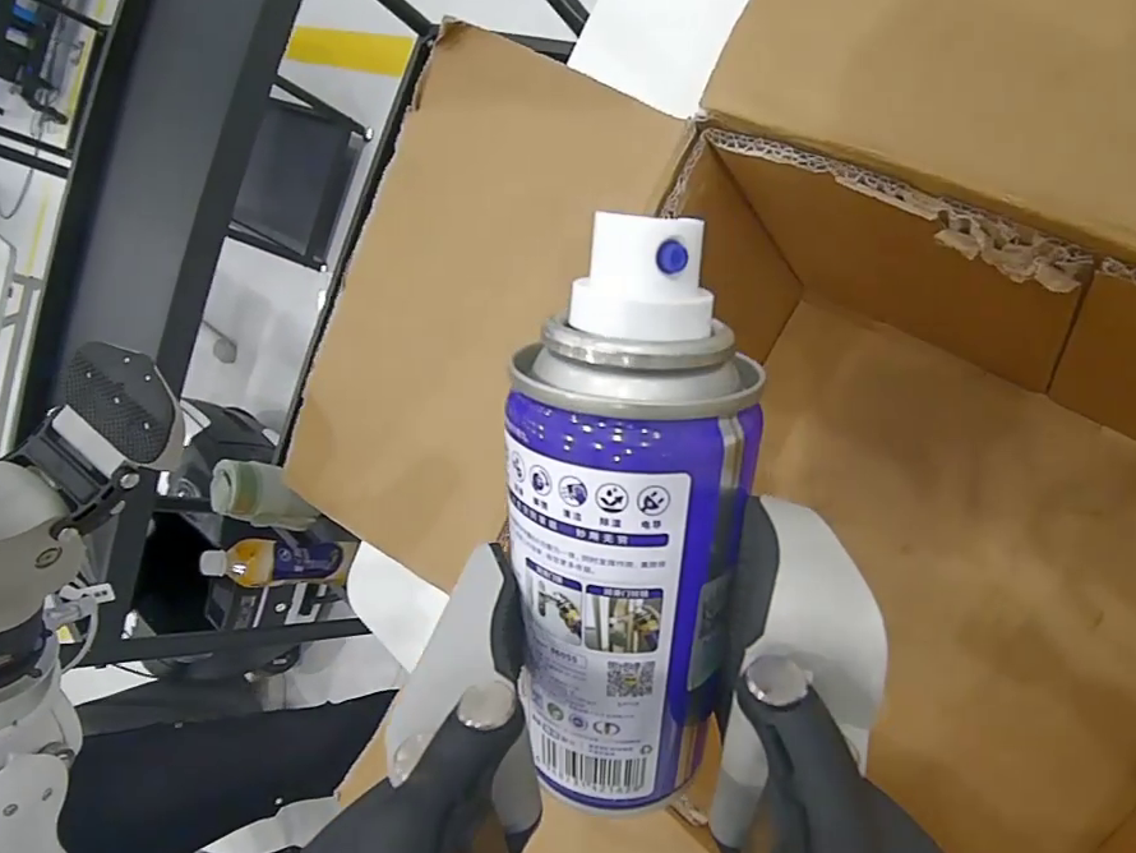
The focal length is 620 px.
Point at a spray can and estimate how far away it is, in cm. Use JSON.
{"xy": [629, 483], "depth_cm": 9.1}
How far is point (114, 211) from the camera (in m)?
0.556
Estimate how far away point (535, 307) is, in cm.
26.4
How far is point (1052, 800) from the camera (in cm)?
30.2
